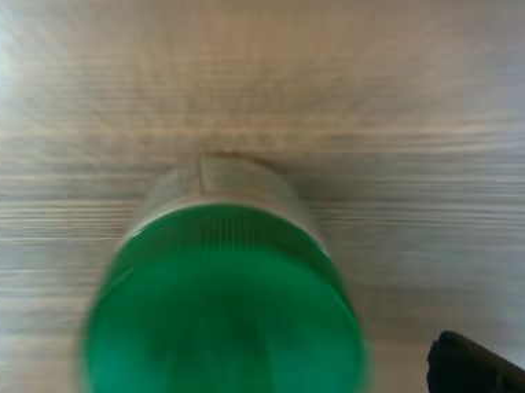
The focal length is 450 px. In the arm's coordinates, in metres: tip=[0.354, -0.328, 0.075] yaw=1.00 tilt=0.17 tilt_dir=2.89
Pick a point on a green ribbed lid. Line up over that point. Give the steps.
Green ribbed lid: at (224, 359)
Where the gripper would land: (197, 360)
Error right in the picture: about 0.006 m
Error up in the picture: about 0.005 m
Picture right, in the arm's axes = (cos(yaw), sin(yaw)) = (cos(1.00), sin(1.00)) = (0.540, 0.841)
Picture up, in the arm's axes = (-sin(yaw), cos(yaw)) = (-0.841, 0.540)
Move = error right * picture right + error up * picture up = 0.006 * (0.540, 0.841) + 0.005 * (-0.841, 0.540) = (-0.001, 0.008) m
New position = tip + move = (0.354, -0.328) + (-0.001, 0.008) = (0.353, -0.320) m
Distance to move = sqrt((-0.001)^2 + 0.008^2) = 0.008 m
Lined up to begin with (within 0.02 m)? 0.008 < 0.02, so yes
